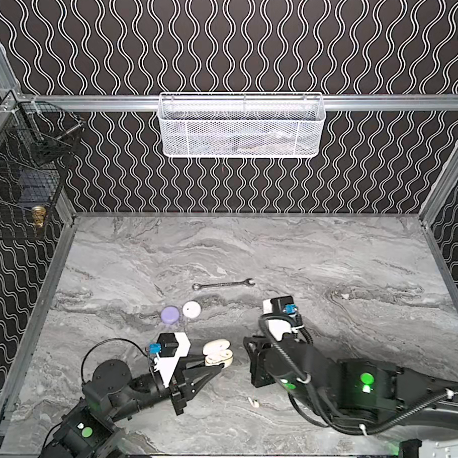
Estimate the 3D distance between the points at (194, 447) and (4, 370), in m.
0.514
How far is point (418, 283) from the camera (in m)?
1.071
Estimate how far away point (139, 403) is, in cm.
62.9
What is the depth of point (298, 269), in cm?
109.4
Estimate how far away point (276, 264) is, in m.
1.109
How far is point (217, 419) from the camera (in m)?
0.839
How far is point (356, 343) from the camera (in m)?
0.949
